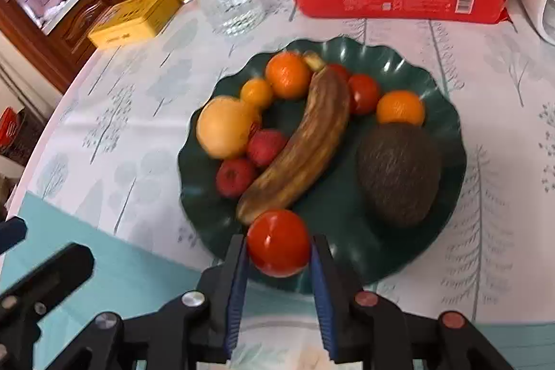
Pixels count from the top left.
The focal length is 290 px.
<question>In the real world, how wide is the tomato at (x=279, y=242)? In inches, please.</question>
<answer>1.0 in</answer>
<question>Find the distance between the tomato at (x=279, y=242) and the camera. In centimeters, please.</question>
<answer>10.9 cm</answer>
